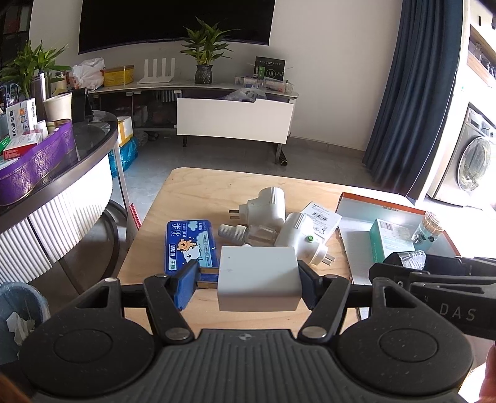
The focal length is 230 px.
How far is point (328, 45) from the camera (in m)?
1.158
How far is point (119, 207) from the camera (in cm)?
86.3
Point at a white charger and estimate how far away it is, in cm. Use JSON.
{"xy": [258, 278], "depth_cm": 12.5}
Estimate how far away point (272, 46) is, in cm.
119.6
